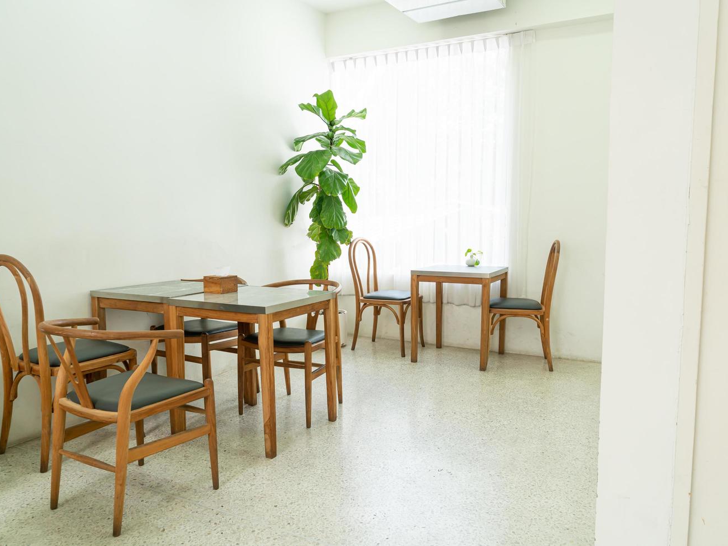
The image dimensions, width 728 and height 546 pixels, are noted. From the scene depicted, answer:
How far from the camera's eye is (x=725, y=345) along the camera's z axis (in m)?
1.11

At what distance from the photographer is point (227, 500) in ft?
7.15

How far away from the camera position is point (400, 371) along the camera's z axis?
4.11 meters

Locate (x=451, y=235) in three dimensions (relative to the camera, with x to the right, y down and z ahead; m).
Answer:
(0.82, -0.35, 4.81)

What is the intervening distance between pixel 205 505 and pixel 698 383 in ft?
6.16

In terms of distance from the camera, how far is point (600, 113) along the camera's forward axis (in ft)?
13.6

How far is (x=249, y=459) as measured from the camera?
2563 millimetres

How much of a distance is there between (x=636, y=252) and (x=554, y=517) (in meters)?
1.33

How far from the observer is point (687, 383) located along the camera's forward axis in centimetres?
113

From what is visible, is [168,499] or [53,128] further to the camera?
[53,128]

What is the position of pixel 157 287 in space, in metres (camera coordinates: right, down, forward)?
(-1.29, 0.09, 3.23)

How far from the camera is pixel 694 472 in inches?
45.6

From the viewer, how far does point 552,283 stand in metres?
4.02

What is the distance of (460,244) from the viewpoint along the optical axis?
4.77 m

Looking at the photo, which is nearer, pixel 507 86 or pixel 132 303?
pixel 132 303

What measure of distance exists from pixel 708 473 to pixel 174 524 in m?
1.82

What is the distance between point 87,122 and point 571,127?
3.61 m

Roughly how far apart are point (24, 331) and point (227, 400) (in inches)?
52.3

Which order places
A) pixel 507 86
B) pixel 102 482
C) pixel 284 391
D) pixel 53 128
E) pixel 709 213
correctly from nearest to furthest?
1. pixel 709 213
2. pixel 102 482
3. pixel 53 128
4. pixel 284 391
5. pixel 507 86

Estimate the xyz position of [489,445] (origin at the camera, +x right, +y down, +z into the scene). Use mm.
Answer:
(664, 909, 2690)

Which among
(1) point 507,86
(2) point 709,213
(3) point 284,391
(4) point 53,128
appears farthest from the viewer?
(1) point 507,86

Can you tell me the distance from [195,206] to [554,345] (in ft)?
10.5

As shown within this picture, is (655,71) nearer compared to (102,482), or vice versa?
(655,71)
